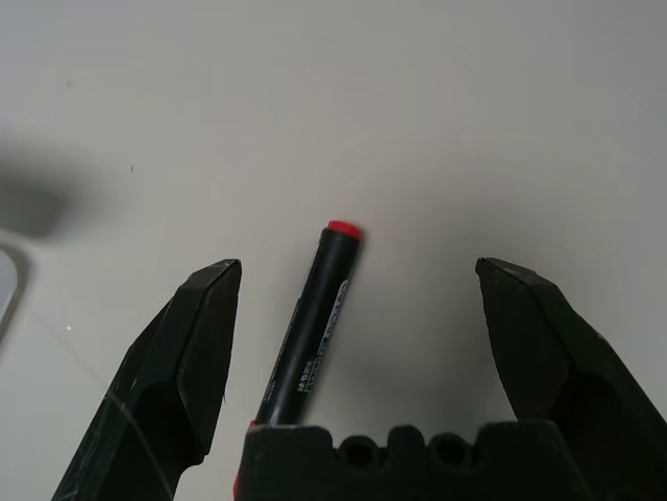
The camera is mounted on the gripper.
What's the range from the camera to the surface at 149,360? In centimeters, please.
The surface at 149,360 sits about 7.8 cm away.
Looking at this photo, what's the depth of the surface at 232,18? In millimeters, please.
I'd say 211 mm.
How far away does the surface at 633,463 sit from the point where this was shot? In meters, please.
It's roughly 0.066 m from the lens.
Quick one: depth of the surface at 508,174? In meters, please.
Around 0.195 m.
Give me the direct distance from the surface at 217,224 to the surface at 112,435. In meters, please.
I get 0.132 m.
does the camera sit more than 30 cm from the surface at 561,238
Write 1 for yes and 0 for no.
0
